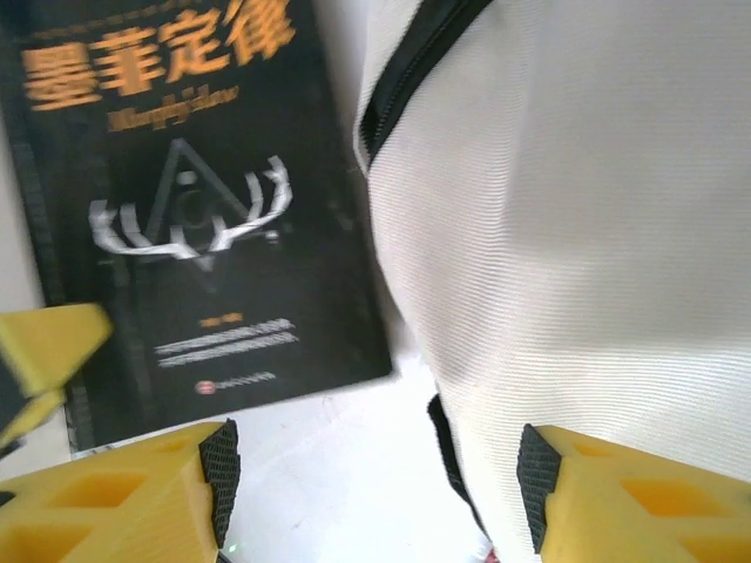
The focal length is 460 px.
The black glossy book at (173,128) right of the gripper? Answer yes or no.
No
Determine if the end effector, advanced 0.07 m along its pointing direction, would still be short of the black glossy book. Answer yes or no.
Yes
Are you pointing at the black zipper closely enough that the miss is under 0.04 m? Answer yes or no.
No
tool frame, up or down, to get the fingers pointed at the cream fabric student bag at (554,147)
Up
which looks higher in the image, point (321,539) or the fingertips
The fingertips
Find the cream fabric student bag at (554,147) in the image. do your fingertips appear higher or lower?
Lower
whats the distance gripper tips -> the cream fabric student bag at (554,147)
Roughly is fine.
0.09 m
